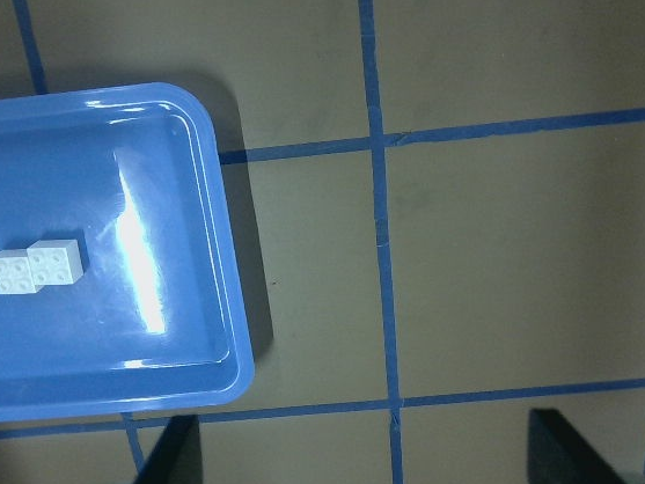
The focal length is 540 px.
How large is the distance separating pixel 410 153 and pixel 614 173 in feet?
0.523

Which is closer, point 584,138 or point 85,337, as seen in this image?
point 584,138

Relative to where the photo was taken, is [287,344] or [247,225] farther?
[287,344]

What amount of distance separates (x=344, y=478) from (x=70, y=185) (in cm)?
36.6

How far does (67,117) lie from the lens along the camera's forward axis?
39.6cm

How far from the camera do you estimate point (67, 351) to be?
0.476 metres

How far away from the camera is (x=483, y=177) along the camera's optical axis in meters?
0.414

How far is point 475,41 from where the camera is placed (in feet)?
1.241

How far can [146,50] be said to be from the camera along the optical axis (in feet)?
1.260

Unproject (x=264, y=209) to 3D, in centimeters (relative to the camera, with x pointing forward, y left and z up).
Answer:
(42.6, 4.6, 2.6)

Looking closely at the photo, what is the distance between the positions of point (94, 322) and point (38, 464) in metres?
0.176

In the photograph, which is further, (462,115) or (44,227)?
(44,227)

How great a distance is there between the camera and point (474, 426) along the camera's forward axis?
1.640 feet

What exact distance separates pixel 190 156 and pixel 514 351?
12.60 inches

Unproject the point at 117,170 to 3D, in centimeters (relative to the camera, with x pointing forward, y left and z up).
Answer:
(41.6, 15.9, 5.5)

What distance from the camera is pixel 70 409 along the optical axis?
0.463m

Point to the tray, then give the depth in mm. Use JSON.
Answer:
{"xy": [100, 351], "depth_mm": 475}

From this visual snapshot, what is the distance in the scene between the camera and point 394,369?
47.9 cm
